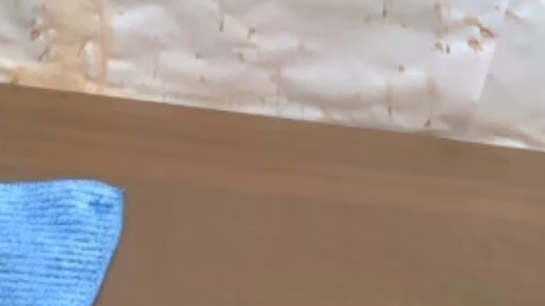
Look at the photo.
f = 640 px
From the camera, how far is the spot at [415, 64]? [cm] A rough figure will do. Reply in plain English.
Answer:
That's 62 cm.
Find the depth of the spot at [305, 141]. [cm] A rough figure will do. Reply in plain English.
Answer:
It's roughly 58 cm from the lens.
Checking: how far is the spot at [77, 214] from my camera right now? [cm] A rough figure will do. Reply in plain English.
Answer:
Maybe 41 cm.
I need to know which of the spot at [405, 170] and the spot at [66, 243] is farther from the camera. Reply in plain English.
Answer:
That's the spot at [405, 170].
